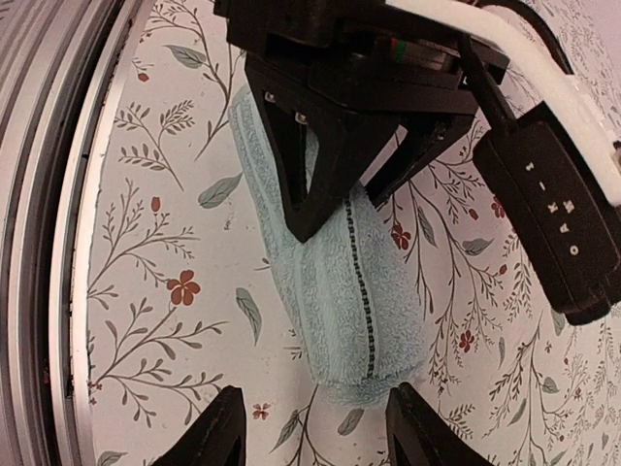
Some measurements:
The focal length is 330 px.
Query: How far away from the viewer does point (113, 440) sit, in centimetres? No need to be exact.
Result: Approximately 14 centimetres.
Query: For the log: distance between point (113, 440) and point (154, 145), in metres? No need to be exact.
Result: My estimate is 0.18 metres.
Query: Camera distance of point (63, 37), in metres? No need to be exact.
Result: I'd estimate 0.17 metres.
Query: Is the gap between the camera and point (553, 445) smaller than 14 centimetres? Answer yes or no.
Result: no
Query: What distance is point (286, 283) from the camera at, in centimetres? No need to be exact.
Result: Depth: 16 centimetres.
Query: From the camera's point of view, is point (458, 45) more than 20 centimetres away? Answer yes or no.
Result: no
